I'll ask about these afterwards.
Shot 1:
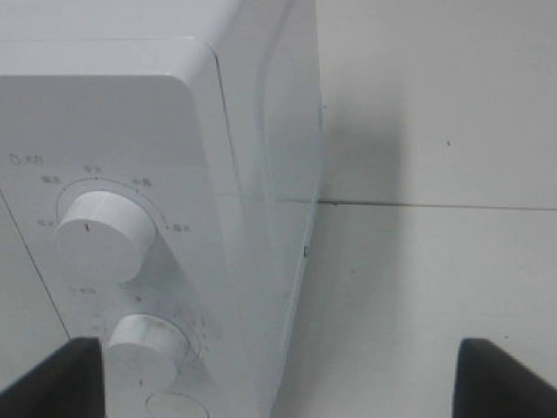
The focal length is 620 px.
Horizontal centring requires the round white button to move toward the right.
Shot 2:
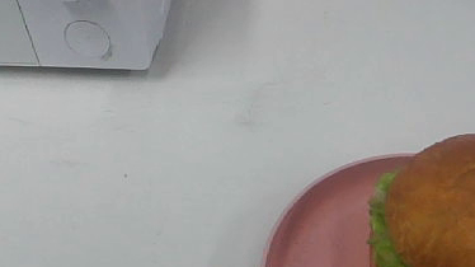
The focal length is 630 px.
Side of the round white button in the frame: left.
